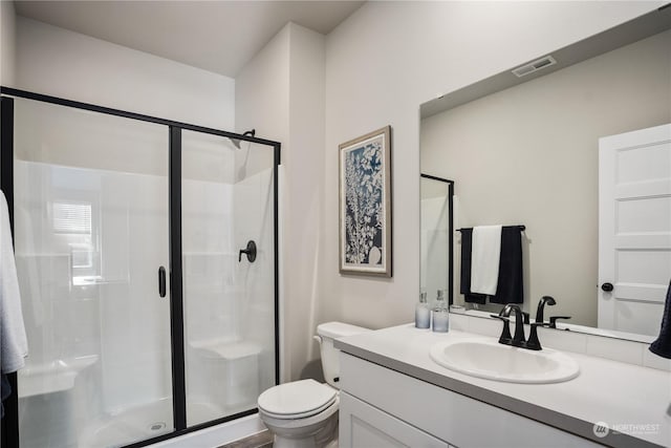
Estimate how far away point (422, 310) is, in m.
1.659
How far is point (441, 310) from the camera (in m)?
1.587
